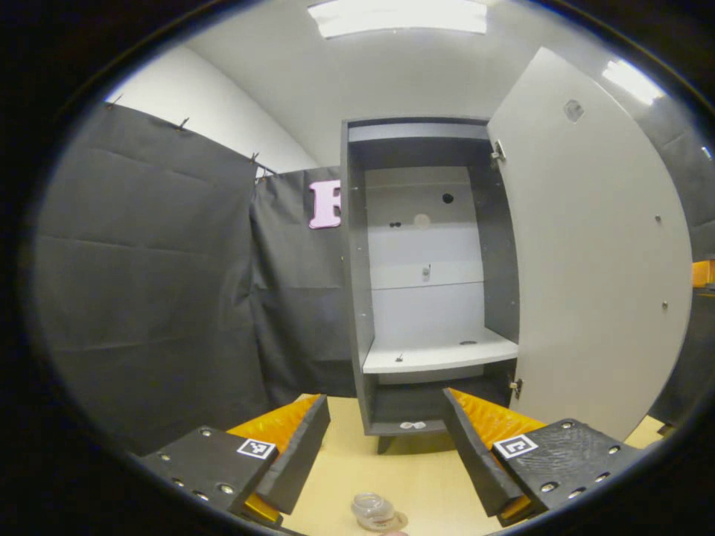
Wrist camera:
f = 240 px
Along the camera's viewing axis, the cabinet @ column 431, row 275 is 72.2 cm out.
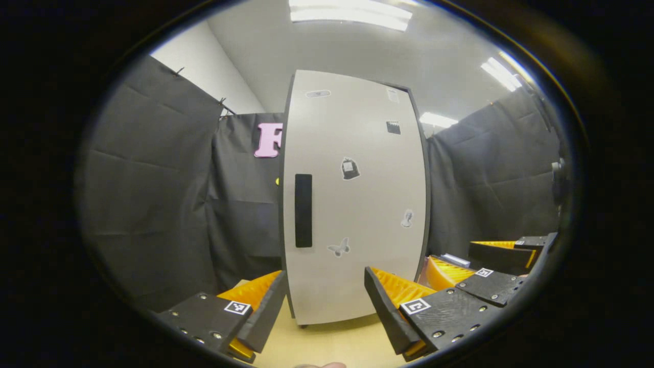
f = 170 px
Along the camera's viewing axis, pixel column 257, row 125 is 113.3 cm out.
